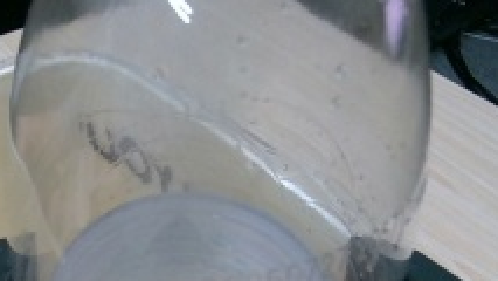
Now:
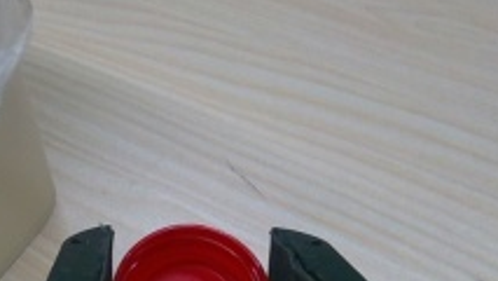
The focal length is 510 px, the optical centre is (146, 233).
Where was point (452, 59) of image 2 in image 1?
out of view
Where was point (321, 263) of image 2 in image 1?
on the gripper
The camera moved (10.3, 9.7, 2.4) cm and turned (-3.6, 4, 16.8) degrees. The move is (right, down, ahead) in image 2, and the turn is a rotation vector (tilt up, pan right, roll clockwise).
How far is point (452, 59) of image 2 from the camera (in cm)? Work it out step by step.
In image 1: out of view, so can't triangulate
Estimated depth ≈ 23.7 cm
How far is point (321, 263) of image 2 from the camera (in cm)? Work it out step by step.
In image 1: it moves with the camera, so can't triangulate
Estimated depth ≈ 8.6 cm
